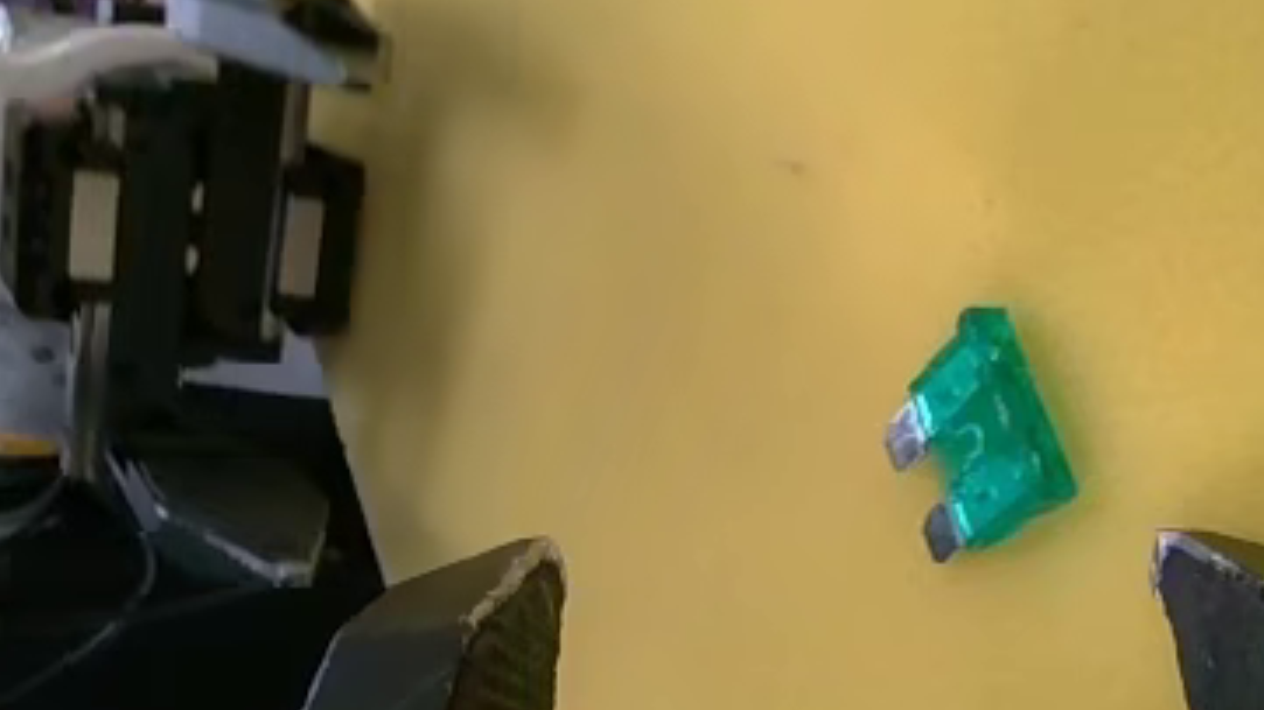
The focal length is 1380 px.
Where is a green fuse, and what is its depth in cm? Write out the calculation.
Location: (978, 414)
Edges: (938, 356), (1009, 535)
Apparent span = √((1009 - 938)² + (535 - 356)²) = 193 px
Actual span ≈ 1.7 cm
Depth = focal length · actual span / apparent span = 1380 · 1.7 / 193 = 12.2 cm
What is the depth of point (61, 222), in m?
0.233
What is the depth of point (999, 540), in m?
0.120
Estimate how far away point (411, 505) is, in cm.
25.2
